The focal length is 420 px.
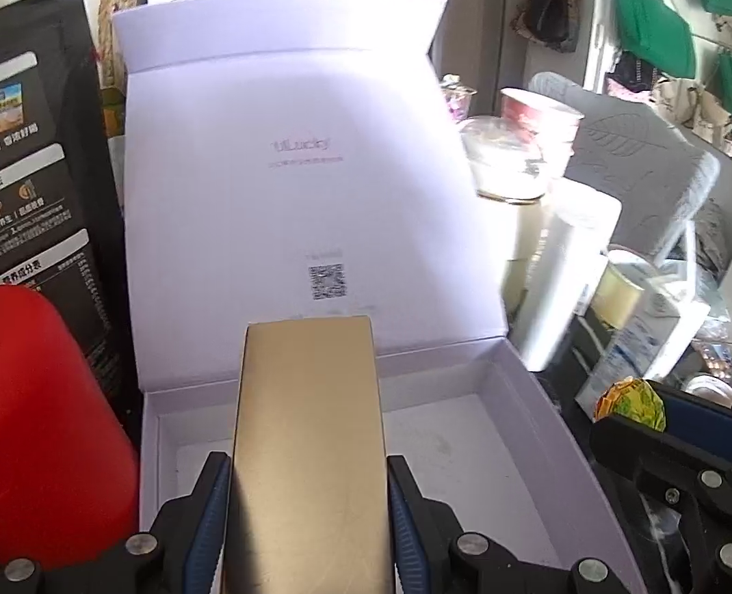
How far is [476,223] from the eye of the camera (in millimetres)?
270

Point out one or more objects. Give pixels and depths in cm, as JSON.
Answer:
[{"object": "lollipop", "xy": [631, 405], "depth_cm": 11.6}, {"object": "open white gift box", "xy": [537, 480], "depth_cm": 22.5}, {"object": "flat gold box", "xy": [308, 480], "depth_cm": 10.4}]

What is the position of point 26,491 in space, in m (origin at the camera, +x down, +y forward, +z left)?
(0.059, 0.090, 0.107)

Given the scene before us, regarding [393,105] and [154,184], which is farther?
[393,105]

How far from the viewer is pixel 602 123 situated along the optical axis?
23.82 inches

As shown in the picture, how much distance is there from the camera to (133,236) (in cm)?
21.3

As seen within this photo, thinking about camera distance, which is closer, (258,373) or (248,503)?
(248,503)

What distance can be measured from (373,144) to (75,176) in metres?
0.178

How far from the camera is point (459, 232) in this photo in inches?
10.40

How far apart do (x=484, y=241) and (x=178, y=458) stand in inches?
9.42

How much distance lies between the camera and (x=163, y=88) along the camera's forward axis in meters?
0.237

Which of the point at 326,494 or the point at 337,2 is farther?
the point at 337,2

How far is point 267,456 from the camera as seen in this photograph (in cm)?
10.9

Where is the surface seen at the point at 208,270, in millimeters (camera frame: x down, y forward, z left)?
(-16, 220, 86)

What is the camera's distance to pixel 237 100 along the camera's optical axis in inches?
9.71

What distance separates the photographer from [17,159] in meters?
0.142

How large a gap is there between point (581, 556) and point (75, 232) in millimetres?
325

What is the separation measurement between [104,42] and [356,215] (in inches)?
13.60
